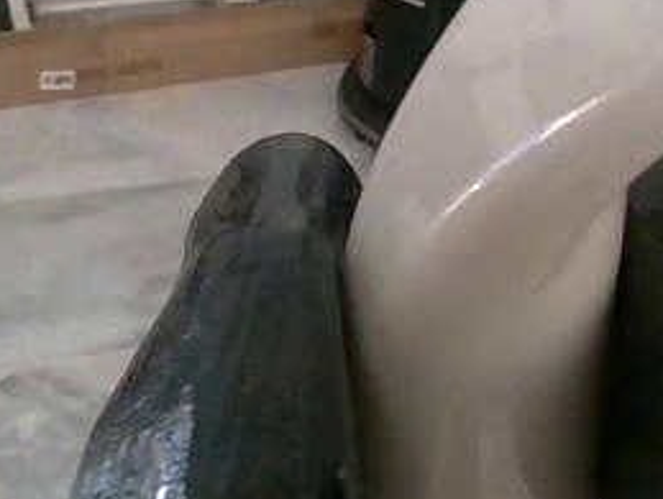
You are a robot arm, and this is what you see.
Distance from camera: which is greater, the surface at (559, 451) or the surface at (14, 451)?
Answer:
the surface at (14, 451)
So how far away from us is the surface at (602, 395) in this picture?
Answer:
roughly 2.9 in
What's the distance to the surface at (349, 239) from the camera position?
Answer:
roughly 2.9 in
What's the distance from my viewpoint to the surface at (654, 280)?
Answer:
roughly 2.7 in
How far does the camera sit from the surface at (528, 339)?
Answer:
roughly 2.6 in
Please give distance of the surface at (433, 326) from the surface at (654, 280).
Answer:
roughly 0.6 in
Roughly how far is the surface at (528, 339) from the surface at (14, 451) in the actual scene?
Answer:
roughly 39.0 in
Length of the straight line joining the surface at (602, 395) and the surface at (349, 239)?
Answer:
roughly 0.8 in
